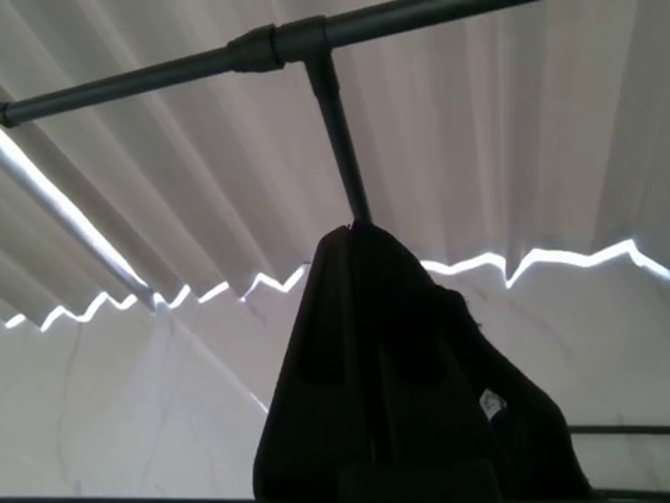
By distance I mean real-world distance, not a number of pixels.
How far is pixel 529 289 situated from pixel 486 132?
54.8 cm

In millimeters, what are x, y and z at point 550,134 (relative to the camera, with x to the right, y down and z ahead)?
(512, -277, 1096)

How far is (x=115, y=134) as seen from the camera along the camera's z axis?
1.133 m

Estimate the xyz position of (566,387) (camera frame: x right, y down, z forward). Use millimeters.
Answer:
(601, 356, 1198)

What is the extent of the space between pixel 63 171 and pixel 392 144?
91.5 centimetres

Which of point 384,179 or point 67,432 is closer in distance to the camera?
point 384,179

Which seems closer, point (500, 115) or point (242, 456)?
point (500, 115)

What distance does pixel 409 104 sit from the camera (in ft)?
3.426

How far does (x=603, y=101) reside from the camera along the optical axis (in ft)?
3.342

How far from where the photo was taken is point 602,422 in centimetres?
112.7

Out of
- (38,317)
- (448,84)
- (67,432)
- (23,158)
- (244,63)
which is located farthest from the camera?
(38,317)

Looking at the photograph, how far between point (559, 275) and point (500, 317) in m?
0.226

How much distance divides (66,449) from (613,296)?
176.5 cm

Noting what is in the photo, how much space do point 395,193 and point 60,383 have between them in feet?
4.534

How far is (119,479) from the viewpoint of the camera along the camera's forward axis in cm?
132.5

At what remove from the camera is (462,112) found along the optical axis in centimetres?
105.9

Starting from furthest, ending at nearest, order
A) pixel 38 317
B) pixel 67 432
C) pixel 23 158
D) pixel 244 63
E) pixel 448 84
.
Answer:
pixel 38 317
pixel 67 432
pixel 23 158
pixel 448 84
pixel 244 63

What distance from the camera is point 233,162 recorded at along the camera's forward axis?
121.8 cm

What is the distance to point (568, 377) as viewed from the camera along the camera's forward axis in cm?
121.3

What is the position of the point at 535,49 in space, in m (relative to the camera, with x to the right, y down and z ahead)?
(0.405, -0.409, 0.931)

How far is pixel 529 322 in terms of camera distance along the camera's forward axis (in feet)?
4.378

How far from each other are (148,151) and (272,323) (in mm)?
687
